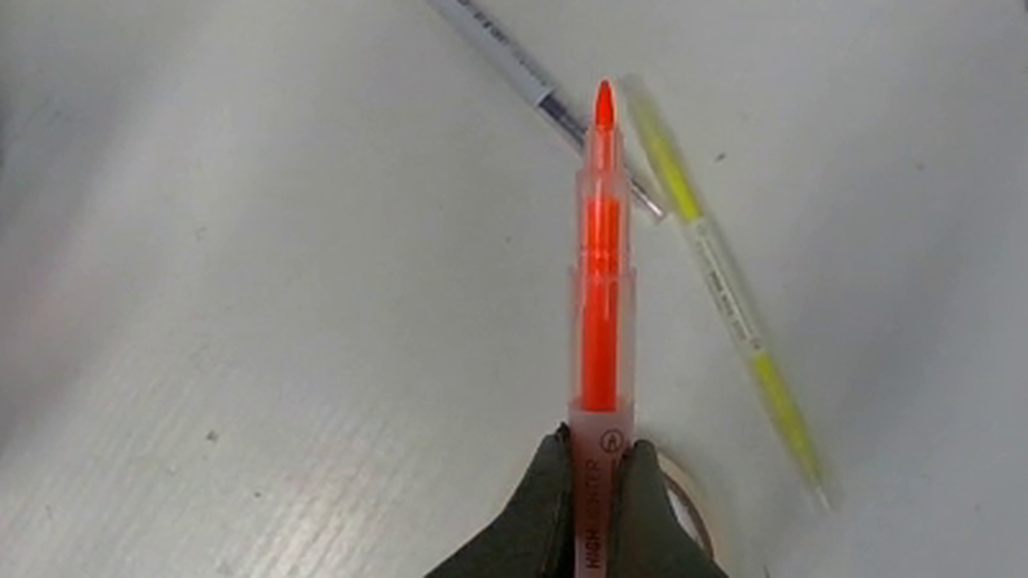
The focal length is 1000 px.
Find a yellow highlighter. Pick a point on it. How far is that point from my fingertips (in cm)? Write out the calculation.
Where the fingertips would meet: pixel (603, 458), depth ≈ 14.9 cm
Yellow highlighter: pixel (666, 164), depth ≈ 32.8 cm
Ahead = object depth - fingertip depth = 32.8 - 14.9 = 17.9 cm
Right of the fingertips ≈ 1.3 cm
Down from the fingertips ≈ -7.5 cm
Total distance = √(ahead² + right² + down²) = √(17.9² + 1.3² + (-7.5)²) = 19.5 cm
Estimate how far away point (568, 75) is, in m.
0.331
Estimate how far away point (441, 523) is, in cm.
31.1
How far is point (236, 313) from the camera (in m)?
0.312
